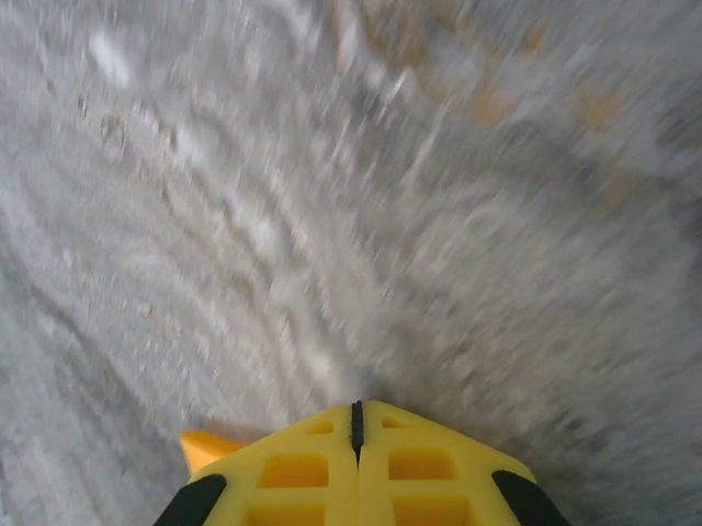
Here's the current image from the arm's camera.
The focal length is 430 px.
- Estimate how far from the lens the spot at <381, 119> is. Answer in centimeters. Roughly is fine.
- 8 centimeters
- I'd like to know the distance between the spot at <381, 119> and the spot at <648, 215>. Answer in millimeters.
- 46 millimeters
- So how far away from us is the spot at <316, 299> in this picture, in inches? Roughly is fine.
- 4 inches
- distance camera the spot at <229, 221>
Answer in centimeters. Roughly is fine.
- 12 centimeters
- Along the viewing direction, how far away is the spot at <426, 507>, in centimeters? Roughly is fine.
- 6 centimeters
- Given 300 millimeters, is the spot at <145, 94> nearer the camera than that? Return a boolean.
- true
